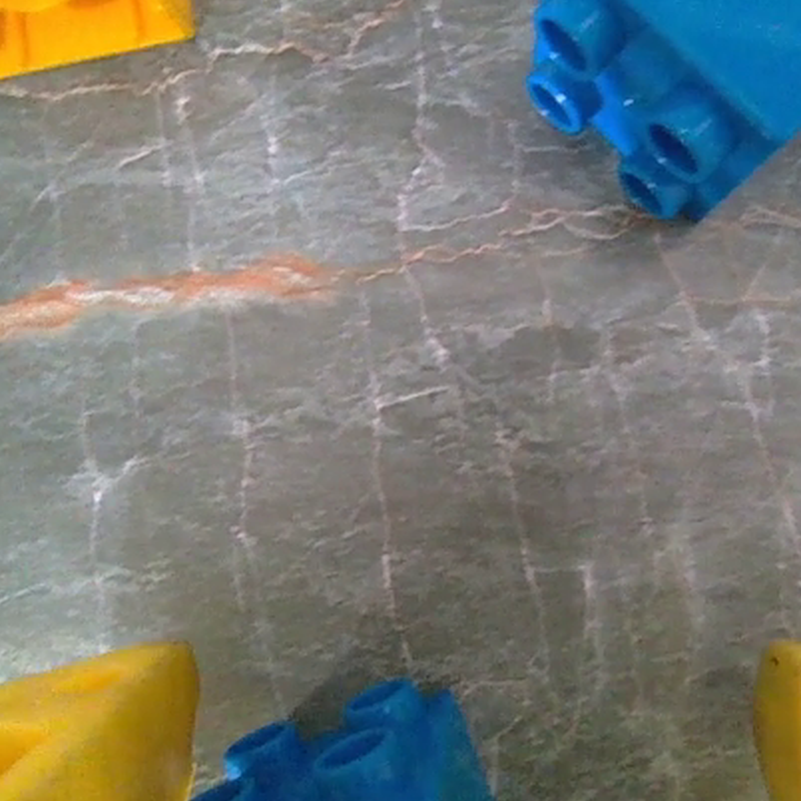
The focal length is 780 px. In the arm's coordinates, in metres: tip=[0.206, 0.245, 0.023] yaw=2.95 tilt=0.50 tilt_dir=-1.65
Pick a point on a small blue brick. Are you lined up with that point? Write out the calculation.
Small blue brick: at (337, 794)
Going straight down, the gripper lands at: (481, 657)
Gap right in the picture ~ -0.014 m
Gap up in the picture ~ -0.007 m
Picture right, in the arm's axes = (cos(yaw), sin(yaw)) = (cos(2.95), sin(2.95)) = (-0.982, 0.190)
Picture up, in the arm's axes = (-sin(yaw), cos(yaw)) = (-0.190, -0.982)
Move = gap right * picture right + gap up * picture up = -0.014 * (-0.982, 0.190) + (-0.007) * (-0.190, -0.982) = (0.015, 0.004) m
New position = tip + move = (0.206, 0.245) + (0.015, 0.004) = (0.221, 0.249) m
Distance to move = sqrt(0.015**2 + 0.004**2) = 0.016 m
Lined up (within 0.02 m)? 0.016 < 0.02, so yes
